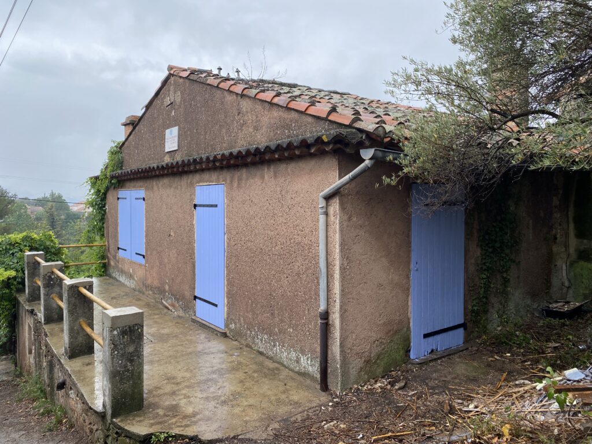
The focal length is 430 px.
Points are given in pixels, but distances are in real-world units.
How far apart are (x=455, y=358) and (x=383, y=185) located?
2466 millimetres

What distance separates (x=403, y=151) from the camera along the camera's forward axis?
15.0ft

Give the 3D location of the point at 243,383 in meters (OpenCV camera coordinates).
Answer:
(-0.60, 1.85, 4.86)

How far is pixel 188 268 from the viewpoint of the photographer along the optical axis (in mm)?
7504

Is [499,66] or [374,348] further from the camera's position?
[374,348]

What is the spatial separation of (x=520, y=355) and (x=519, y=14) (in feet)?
13.3

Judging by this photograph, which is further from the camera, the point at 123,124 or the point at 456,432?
the point at 123,124

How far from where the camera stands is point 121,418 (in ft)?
13.2

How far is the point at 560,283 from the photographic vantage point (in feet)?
23.6

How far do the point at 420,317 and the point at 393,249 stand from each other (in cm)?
98

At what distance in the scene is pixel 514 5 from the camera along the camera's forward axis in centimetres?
371

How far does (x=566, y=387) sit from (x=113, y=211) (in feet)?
34.3

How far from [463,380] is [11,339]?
409 inches

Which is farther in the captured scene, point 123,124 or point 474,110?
point 123,124

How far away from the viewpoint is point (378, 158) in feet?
14.0

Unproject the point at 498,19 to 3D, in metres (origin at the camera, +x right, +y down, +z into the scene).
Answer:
(1.79, -1.79, 3.76)

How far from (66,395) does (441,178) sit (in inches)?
210

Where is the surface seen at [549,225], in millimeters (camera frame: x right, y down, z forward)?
(4260, 63, 7145)

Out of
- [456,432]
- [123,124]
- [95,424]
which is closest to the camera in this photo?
[456,432]

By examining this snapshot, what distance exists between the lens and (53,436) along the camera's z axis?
5.35 metres

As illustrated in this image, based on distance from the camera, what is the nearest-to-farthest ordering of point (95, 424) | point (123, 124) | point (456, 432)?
point (456, 432)
point (95, 424)
point (123, 124)

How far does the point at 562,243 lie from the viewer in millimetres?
7176

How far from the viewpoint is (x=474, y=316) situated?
5.96 m
